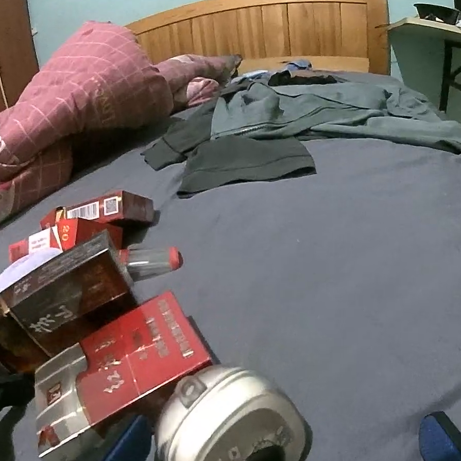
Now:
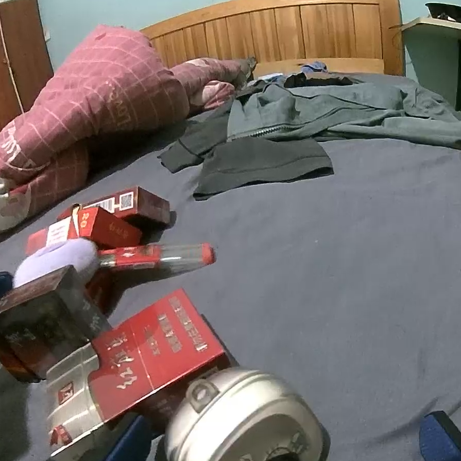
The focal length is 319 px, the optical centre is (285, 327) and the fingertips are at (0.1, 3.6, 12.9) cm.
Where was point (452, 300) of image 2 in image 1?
[430, 297]
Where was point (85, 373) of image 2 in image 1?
[73, 374]
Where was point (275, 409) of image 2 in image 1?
[260, 403]
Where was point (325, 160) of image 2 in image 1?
[307, 160]
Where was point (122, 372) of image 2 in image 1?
[109, 375]
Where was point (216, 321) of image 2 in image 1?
[201, 321]
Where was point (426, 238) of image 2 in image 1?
[405, 237]
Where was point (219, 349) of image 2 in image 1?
[204, 357]
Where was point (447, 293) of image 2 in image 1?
[425, 290]
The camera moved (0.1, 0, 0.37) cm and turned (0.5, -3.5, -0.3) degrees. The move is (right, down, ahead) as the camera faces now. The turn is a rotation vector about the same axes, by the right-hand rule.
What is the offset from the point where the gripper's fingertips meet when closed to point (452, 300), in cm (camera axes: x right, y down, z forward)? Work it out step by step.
Match in image 1: (430, 297)
Lens distortion: too large to triangulate
Depth ≈ 14.7 cm
Right of the camera ≈ 8.6 cm
Down from the camera ≈ -1.4 cm
From the fingertips = (right, down, depth) - fingertips = (8.6, -1.4, 14.7) - (0.1, 3.6, 12.9) = (8.5, -5.0, 1.8) cm
Between the fingers? no
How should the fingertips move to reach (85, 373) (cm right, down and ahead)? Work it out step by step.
Match in image 1: (73, 374)
Lens distortion: too large to triangulate
Depth ≈ 11.7 cm
Right of the camera ≈ -8.6 cm
Down from the camera ≈ 2.0 cm
From the fingertips = (right, down, depth) - fingertips = (-8.6, 2.0, 11.7) - (0.1, 3.6, 12.9) = (-8.7, -1.6, -1.2) cm
Between the fingers? no
